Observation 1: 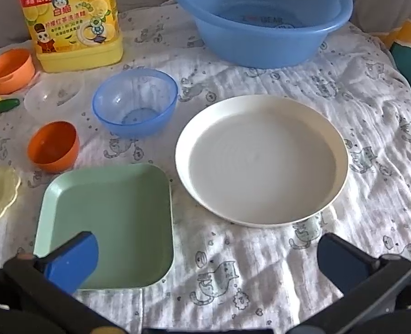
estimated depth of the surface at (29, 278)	7.4 centimetres
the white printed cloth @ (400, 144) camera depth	39.4 centimetres
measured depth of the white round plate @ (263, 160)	39.4 centimetres
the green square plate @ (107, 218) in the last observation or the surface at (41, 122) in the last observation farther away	the surface at (41, 122) in the last observation
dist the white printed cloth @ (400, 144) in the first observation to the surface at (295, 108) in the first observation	15.0 centimetres
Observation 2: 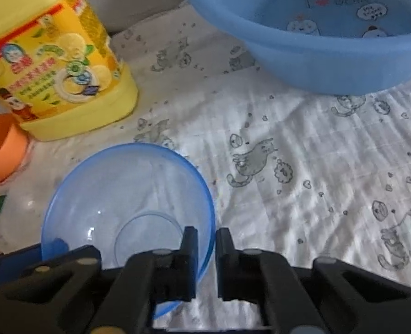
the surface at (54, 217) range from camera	16.9 centimetres
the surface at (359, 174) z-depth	23.1 centimetres
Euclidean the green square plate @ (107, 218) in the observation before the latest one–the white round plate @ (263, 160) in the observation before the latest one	18.9 centimetres
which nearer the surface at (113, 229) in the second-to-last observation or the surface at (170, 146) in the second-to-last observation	the surface at (113, 229) in the second-to-last observation
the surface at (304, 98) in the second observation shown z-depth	28.6 centimetres
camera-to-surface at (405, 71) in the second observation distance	23.4 centimetres
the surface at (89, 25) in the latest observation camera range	27.9 centimetres
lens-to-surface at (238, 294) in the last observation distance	9.9 centimetres
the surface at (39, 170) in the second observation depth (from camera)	34.9 centimetres
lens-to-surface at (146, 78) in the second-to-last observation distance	46.1 centimetres
